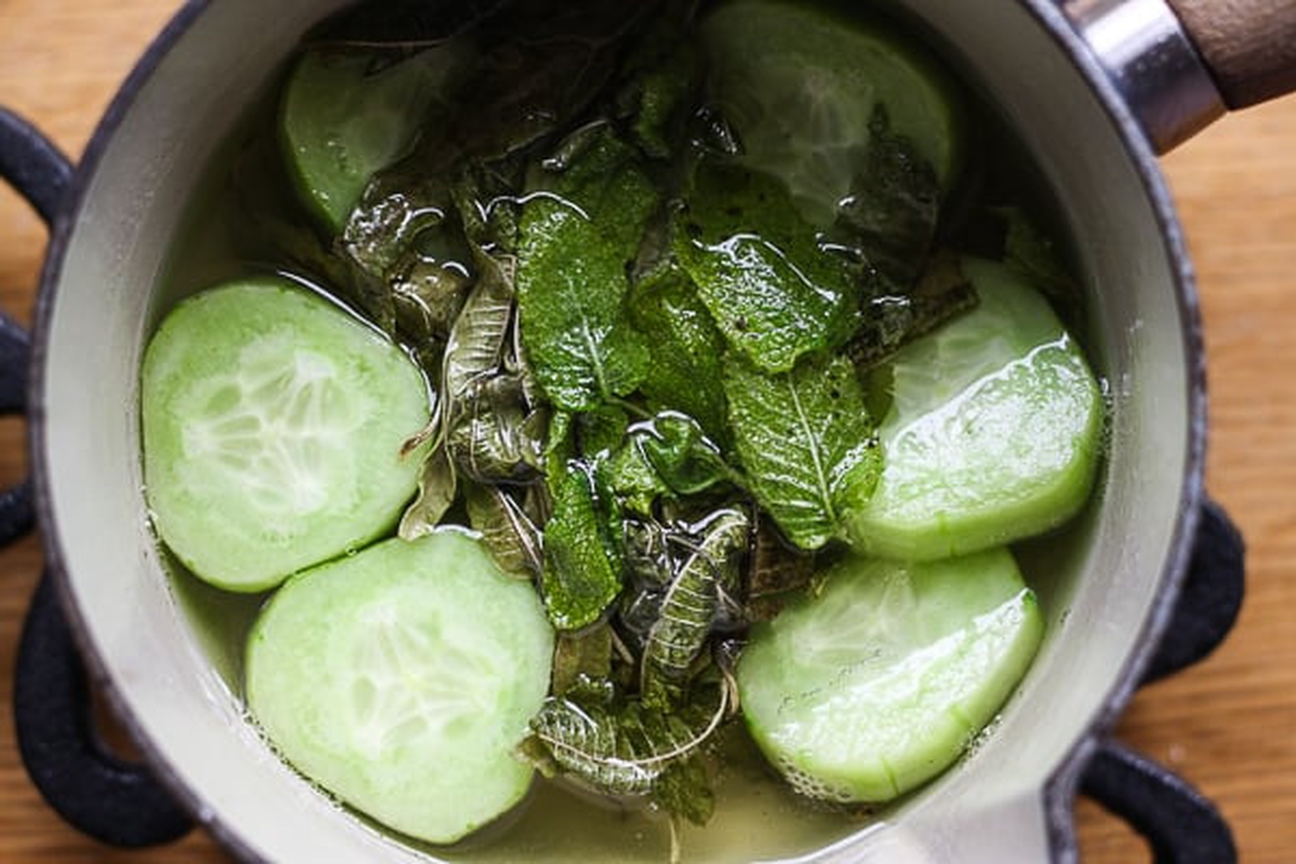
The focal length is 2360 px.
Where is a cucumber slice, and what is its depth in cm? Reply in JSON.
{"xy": [886, 672], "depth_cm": 34.6}
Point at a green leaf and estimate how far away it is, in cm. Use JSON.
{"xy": [584, 273], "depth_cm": 34.8}
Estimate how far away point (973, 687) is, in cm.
34.4
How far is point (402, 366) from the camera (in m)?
0.356
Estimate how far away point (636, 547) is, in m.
0.353
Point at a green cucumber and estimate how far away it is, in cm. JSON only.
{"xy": [275, 430], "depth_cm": 35.1}
